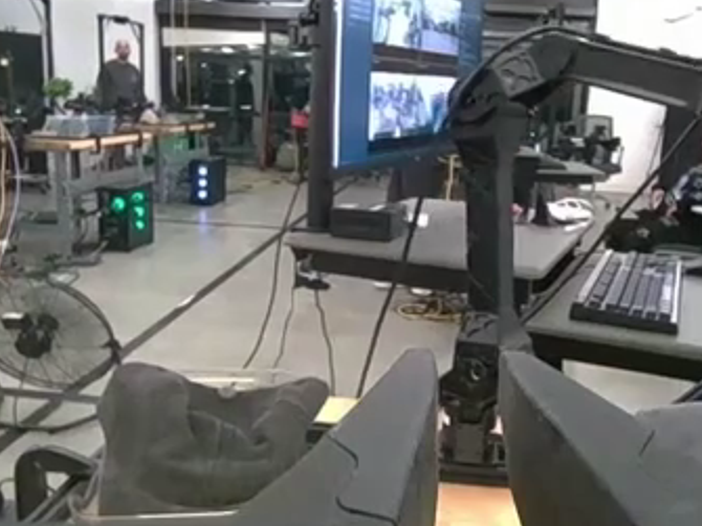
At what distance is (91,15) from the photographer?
19.792 feet

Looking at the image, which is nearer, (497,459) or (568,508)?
(568,508)

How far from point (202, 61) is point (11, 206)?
7.168 feet

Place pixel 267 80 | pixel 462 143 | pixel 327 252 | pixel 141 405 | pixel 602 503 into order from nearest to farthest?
pixel 602 503, pixel 141 405, pixel 462 143, pixel 327 252, pixel 267 80

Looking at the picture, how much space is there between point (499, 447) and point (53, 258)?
15.325 ft

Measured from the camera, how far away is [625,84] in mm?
549

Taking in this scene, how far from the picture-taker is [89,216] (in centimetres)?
533.6

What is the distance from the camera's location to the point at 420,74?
1357mm

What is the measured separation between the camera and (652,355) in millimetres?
942

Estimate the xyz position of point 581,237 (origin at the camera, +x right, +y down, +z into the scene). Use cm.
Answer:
(46.1, -5.0, 132.3)

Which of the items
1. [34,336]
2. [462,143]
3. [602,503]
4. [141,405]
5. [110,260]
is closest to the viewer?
[602,503]

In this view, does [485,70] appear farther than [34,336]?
No

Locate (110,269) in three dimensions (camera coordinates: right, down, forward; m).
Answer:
(-1.626, 0.041, 4.724)

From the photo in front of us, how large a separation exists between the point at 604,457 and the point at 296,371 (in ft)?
10.221

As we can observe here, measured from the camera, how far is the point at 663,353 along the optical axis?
93.4 cm

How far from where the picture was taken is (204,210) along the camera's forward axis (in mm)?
6534

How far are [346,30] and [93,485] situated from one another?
768 mm

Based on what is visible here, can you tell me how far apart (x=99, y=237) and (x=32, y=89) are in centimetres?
122.9

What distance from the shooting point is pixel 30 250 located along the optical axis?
495.1 centimetres

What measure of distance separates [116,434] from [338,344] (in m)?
2.920

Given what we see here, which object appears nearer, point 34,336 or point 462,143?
point 462,143

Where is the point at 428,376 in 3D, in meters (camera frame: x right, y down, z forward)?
(0.011, 0.016, 0.095)

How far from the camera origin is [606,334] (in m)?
0.982
